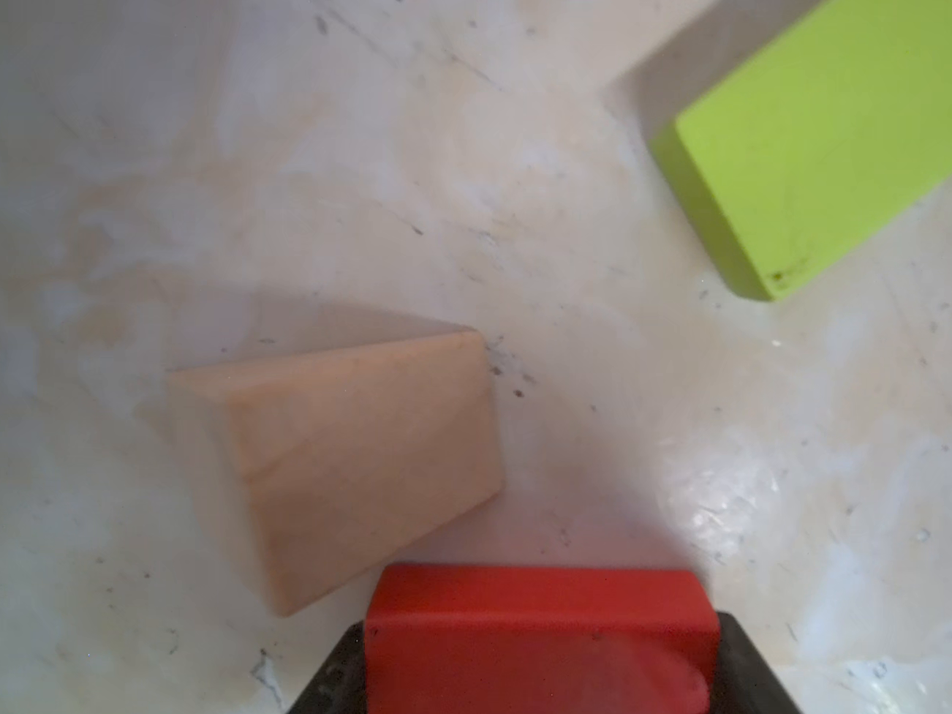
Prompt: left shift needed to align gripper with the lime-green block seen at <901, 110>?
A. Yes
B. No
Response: B

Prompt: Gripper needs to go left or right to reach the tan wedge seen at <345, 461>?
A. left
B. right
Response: A

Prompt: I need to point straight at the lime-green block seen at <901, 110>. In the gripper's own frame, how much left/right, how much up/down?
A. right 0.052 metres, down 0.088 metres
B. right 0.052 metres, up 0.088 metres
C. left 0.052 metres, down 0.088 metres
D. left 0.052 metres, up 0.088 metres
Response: B

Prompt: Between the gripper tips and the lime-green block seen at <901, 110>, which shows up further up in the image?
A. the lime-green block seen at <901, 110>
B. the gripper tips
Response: A

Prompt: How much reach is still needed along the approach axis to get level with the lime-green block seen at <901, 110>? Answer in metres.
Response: 0.014 metres

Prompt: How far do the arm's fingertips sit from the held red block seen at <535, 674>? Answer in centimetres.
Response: 1.3 centimetres

